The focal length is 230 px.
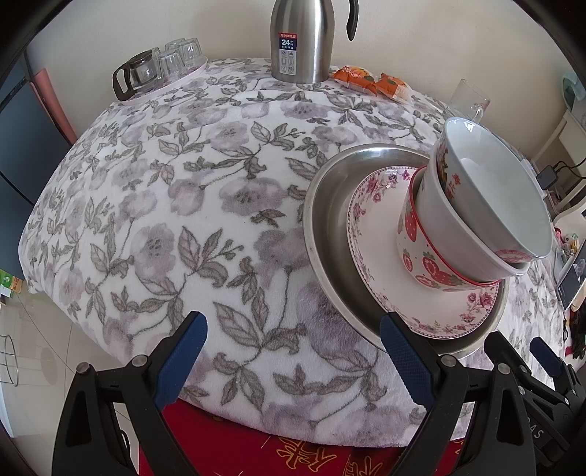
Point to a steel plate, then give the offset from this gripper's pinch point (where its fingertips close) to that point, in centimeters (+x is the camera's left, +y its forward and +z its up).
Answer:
(326, 205), offset (-3.1, 6.4, 7.6)

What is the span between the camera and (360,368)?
7.19 inches

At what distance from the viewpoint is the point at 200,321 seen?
4.04 inches

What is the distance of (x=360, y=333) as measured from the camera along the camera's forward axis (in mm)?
139

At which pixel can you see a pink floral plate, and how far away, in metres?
[370, 256], 0.187 metres

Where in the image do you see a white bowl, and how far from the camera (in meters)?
(436, 216), 0.115 meters

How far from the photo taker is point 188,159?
0.273 m

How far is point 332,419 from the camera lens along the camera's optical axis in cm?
16.2

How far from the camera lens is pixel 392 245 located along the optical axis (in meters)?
0.198

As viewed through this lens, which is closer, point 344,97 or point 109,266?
point 109,266

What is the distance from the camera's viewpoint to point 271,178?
0.856 ft

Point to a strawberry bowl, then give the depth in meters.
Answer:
(421,256), 0.142 meters

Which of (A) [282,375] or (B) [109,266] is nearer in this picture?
(A) [282,375]

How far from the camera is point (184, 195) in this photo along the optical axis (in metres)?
0.250

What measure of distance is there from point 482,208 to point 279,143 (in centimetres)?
26.6

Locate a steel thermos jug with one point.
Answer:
[300, 40]

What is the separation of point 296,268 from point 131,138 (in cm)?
38.8

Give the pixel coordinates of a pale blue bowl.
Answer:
(505, 198)

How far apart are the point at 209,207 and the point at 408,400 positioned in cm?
30.1

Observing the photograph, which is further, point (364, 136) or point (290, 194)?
point (364, 136)

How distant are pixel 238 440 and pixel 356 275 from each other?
0.186 meters

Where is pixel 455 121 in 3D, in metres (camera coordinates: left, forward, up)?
(-0.113, 0.105, 0.091)

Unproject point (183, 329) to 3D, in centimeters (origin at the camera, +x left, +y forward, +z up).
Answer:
(4.9, 8.9, -3.5)
